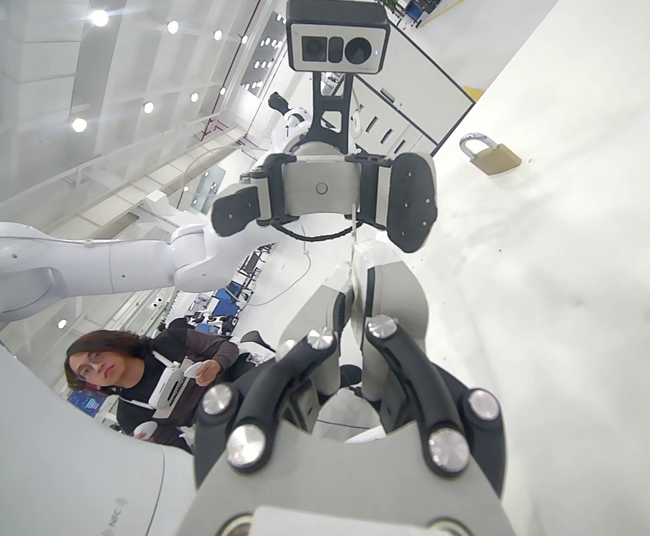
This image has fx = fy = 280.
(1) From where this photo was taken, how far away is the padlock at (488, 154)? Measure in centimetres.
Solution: About 29.4 cm.
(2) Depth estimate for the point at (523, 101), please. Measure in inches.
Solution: The point at (523, 101) sits about 12.7 in away.
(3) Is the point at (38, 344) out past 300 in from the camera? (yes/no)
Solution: no
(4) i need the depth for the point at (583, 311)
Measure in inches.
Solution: Close to 6.4 in.
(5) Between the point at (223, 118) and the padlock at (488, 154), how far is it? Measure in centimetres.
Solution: roughly 700.4 cm
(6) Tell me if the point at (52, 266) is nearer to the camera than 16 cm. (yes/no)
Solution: no
